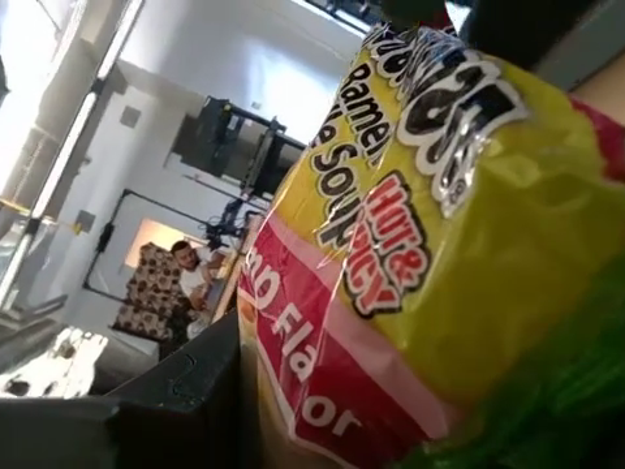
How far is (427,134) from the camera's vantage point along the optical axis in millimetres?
72

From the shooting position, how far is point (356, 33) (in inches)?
177.75

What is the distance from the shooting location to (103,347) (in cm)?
397.1

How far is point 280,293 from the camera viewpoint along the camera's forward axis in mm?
80

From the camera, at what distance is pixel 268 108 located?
173.86 inches

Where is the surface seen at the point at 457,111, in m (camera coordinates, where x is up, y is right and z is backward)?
(0.020, 0.023, -0.070)

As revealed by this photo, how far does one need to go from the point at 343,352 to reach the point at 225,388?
0.78 inches

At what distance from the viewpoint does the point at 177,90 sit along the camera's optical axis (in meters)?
4.000

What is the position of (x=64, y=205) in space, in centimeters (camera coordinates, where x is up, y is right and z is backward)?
(27.8, -234.9, -385.9)

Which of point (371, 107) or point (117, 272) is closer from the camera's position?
point (371, 107)

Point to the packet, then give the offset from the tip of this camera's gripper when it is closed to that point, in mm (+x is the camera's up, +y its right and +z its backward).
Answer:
(444, 222), offset (22, 14, 50)

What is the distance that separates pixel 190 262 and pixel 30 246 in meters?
1.626

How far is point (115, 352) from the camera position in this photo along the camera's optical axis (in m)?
3.822

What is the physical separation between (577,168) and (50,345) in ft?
15.849

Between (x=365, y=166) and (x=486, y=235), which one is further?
(x=365, y=166)

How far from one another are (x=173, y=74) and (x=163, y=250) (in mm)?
1785

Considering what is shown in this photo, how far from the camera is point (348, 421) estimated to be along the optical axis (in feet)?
0.205

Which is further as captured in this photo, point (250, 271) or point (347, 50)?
point (347, 50)
